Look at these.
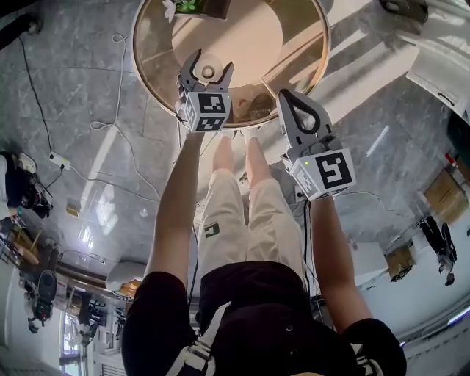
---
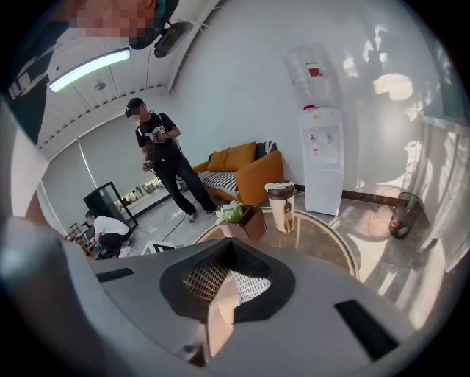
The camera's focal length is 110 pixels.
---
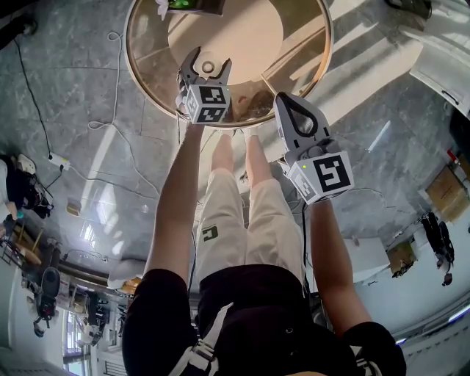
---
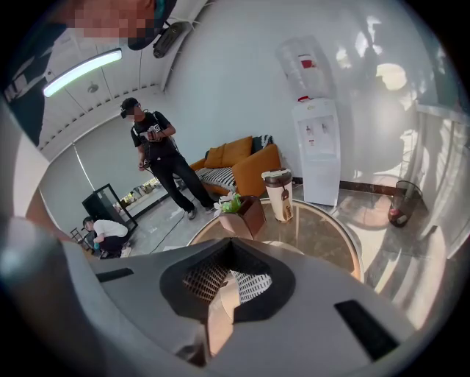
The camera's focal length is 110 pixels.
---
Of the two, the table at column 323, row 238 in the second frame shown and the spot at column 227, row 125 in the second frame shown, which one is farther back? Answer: The spot at column 227, row 125 in the second frame shown.
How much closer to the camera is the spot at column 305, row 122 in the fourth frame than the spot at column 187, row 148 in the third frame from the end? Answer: 2.45 metres.
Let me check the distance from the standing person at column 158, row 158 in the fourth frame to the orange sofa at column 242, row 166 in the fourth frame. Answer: Approximately 0.96 metres.
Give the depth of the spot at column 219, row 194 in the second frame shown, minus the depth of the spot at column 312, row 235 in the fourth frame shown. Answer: 1.04 metres.
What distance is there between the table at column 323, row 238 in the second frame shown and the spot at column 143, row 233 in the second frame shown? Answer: Approximately 2.31 metres.
